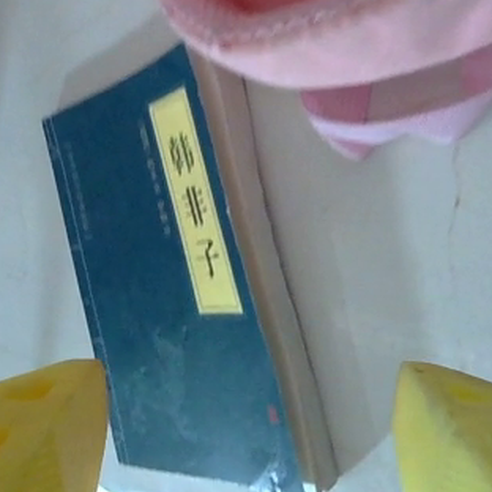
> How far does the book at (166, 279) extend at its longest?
0.201 meters
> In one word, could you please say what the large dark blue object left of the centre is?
Book
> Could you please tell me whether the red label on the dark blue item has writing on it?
The label is yellow, with black writing.
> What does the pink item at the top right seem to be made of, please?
It seems to be made of soft fabric.
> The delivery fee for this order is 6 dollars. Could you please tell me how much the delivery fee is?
6 dollars
